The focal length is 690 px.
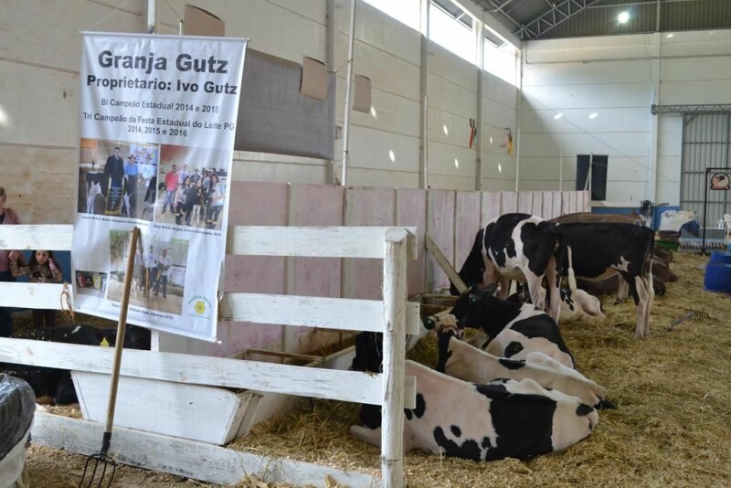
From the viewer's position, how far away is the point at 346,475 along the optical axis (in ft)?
11.8

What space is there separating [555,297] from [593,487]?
16.5 feet

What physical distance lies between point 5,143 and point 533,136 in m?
26.4

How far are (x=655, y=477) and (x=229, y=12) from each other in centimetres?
1030

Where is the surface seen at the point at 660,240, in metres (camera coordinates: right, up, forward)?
(8.86, 0.10, 20.70)

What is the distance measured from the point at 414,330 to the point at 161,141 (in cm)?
178

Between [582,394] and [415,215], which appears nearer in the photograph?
[582,394]

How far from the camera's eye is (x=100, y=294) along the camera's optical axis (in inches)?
161

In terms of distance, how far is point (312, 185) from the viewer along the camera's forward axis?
21.0 feet

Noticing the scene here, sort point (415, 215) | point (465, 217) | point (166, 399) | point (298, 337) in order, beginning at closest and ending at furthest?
point (166, 399) → point (298, 337) → point (415, 215) → point (465, 217)

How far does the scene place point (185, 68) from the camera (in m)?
3.86

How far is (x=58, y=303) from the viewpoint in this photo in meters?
4.26

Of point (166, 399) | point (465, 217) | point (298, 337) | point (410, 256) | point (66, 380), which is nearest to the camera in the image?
point (410, 256)

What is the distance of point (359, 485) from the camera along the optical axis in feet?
11.7

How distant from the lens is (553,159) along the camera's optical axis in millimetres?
30906

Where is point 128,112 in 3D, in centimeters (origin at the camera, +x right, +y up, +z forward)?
(-137, 76, 399)

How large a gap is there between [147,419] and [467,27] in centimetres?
2293

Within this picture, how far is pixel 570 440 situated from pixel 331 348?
2.80m

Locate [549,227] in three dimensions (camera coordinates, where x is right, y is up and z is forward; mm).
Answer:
(2319, 213, 8672)

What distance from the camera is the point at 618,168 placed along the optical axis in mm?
29688

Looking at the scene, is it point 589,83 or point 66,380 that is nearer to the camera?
point 66,380

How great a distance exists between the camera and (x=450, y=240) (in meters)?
10.4

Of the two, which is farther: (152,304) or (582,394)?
(582,394)
